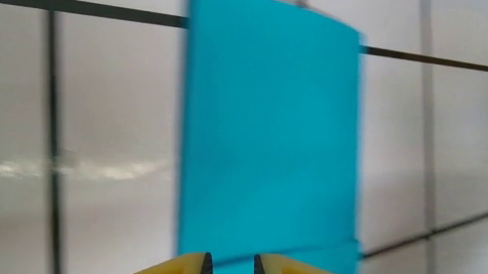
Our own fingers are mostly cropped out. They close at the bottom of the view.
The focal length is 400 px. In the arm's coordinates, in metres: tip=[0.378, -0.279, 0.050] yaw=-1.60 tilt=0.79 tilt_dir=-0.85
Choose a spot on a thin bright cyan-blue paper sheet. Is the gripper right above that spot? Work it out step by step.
Thin bright cyan-blue paper sheet: pixel (268, 146)
Going straight down, the gripper lands at: (153, 236)
Offset right in the image ≈ 0.048 m
Offset up in the image ≈ 0.029 m
Image right, in the arm's axes = (cos(yaw), sin(yaw)) = (cos(-1.60), sin(-1.60)) = (-0.029, -1.000)
Image up, in the arm's axes = (-sin(yaw), cos(yaw)) = (1.000, -0.029)
Move = offset right · image right + offset up · image up = 0.048 · (-0.029, -1.000) + 0.029 · (1.000, -0.029) = (0.028, -0.049) m
Target = tip + move = (0.378, -0.279) + (0.028, -0.049) = (0.406, -0.328) m
Length of the move = √(0.028² + (-0.049)²) = 0.056 m
Lined up (within 0.02 m)? 0.056 ≥ 0.02, so no
